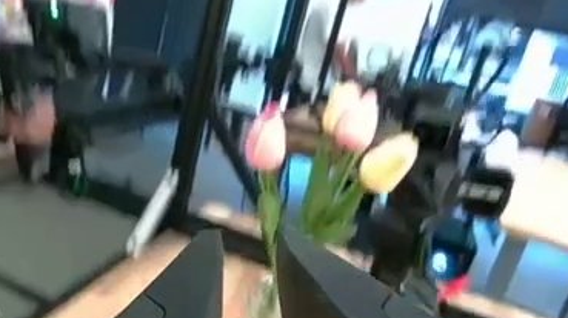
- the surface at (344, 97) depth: 0.415m.
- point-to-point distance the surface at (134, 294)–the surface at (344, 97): 0.475m.
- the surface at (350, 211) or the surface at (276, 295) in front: The surface at (350, 211).
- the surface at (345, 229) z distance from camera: 0.436m.
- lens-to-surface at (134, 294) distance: 0.717m.
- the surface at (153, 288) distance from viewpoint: 0.074m.
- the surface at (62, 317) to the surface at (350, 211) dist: 0.414m.
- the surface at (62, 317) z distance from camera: 0.606m.
